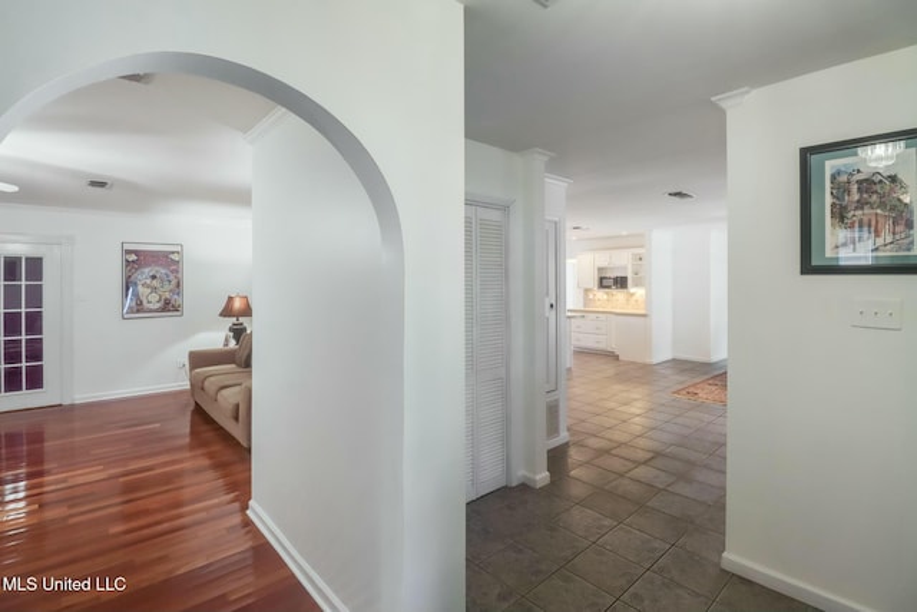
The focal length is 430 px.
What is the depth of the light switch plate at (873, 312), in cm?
182.8
